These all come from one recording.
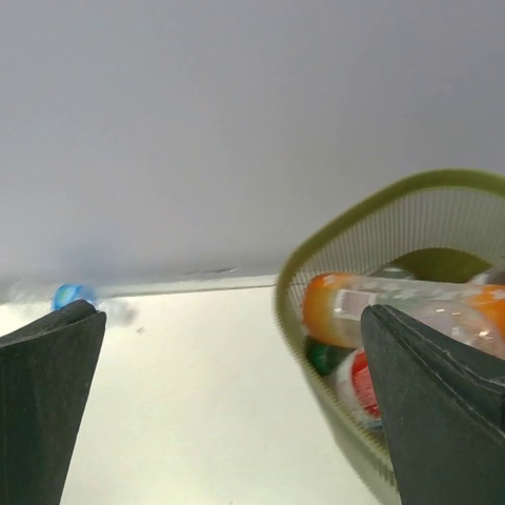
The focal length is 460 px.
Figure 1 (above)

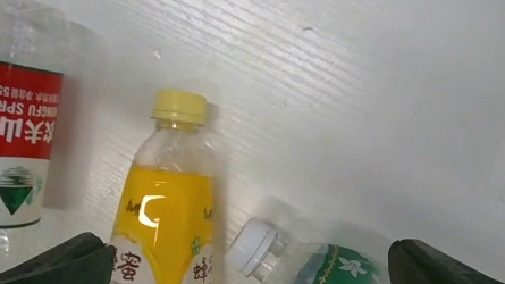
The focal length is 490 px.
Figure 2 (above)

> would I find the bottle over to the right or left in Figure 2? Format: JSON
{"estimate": "left"}
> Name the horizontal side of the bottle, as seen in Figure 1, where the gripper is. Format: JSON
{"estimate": "left"}
